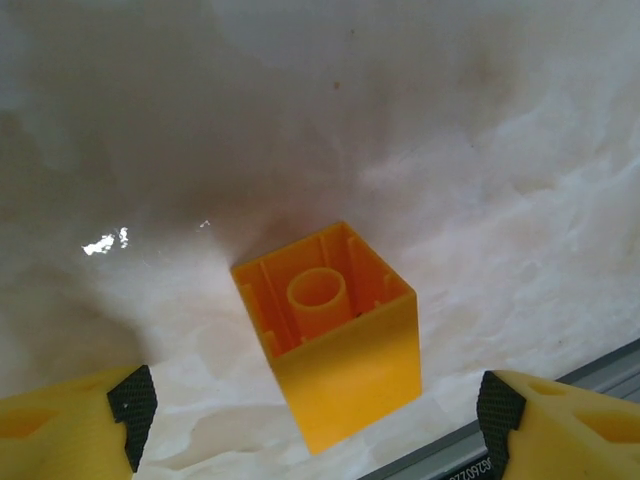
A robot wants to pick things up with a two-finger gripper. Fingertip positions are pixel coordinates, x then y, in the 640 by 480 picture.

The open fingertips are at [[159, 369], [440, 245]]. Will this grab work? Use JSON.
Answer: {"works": true}

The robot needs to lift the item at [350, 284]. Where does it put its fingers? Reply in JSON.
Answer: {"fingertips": [[217, 362], [404, 270]]}

